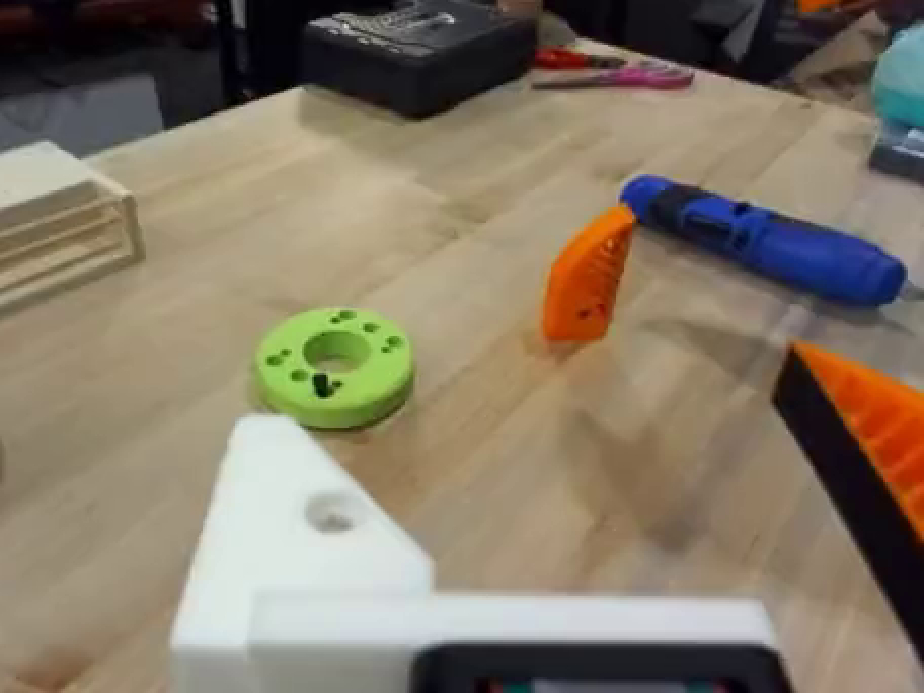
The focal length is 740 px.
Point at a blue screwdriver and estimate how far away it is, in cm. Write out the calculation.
Pixel: (823, 260)
Edges: (766, 274), (785, 216)
Apparent size = sqrt((785 - 766)^2 + (274 - 216)^2) = 61 px
Real size: about 4.2 cm
Distance from the camera = focal length * real size / apparent size = 740 * 4.2 / 61 = 51.0 cm
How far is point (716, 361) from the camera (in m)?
0.47
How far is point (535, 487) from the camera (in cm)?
37.5
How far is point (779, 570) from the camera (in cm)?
34.5
